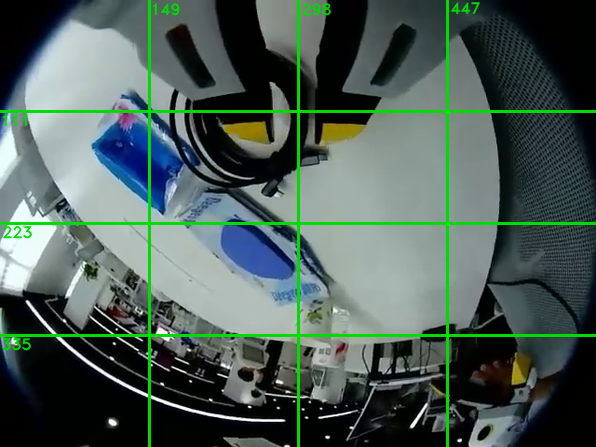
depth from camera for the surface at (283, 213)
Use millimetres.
It's roughly 198 millimetres from the lens.
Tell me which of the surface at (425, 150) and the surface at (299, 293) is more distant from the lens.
My answer is the surface at (299, 293).
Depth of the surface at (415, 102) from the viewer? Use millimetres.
Its depth is about 91 millimetres.
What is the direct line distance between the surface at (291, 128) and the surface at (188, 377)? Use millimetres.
Just about 6185 millimetres.
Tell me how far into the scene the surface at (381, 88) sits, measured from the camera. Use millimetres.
I'd say 53 millimetres.
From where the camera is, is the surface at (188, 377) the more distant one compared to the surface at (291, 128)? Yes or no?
Yes
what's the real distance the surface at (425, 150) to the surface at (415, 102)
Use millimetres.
roughly 37 millimetres
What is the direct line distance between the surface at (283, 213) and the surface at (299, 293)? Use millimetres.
Estimated: 145 millimetres.
